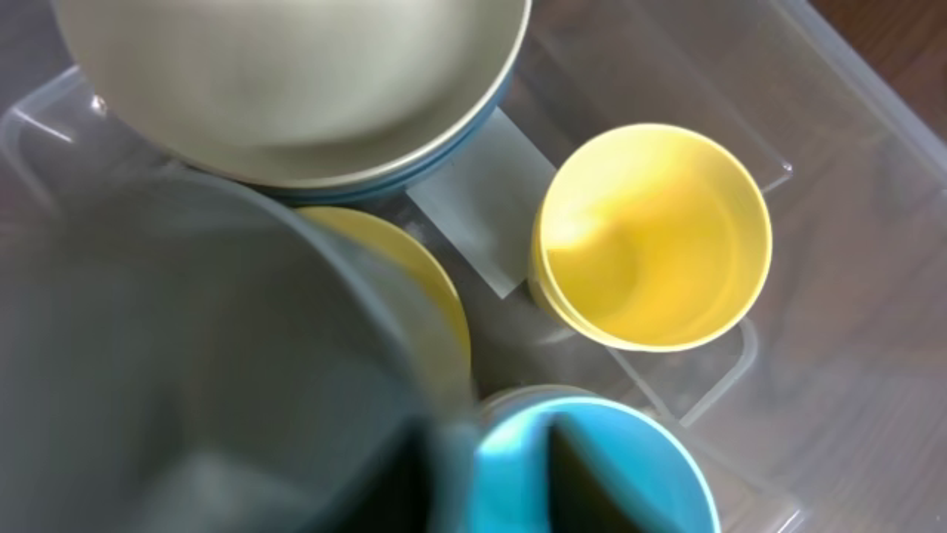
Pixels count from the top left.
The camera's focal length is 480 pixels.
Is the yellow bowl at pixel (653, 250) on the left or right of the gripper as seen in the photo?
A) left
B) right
B

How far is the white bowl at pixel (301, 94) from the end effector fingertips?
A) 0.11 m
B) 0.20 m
B

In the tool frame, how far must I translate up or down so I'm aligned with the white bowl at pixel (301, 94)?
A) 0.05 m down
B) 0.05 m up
B

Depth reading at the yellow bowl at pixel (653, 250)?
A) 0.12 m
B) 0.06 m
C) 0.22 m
C

